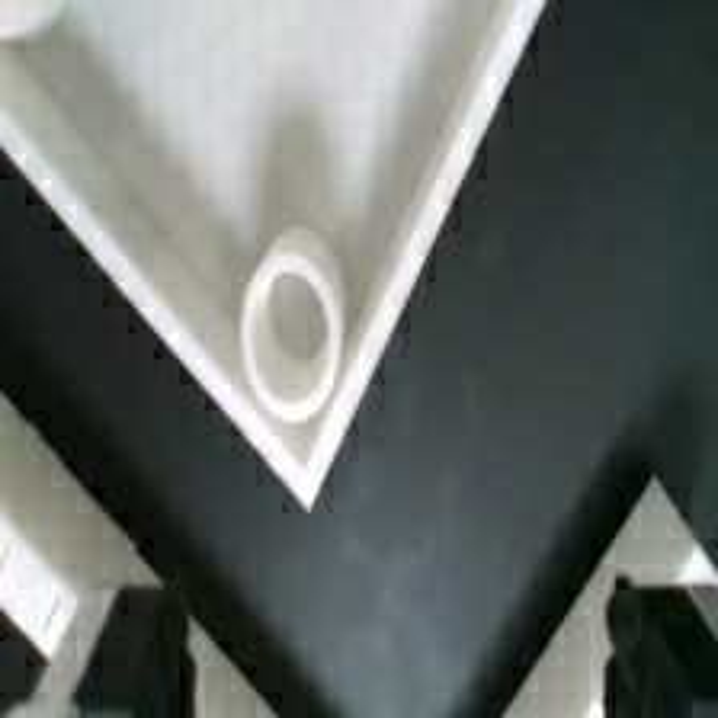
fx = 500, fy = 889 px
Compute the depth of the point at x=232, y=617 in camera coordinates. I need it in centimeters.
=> 21.7 centimeters
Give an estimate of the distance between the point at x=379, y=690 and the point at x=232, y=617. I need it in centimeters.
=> 6.7 centimeters
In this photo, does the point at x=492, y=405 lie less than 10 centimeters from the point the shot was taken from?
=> no
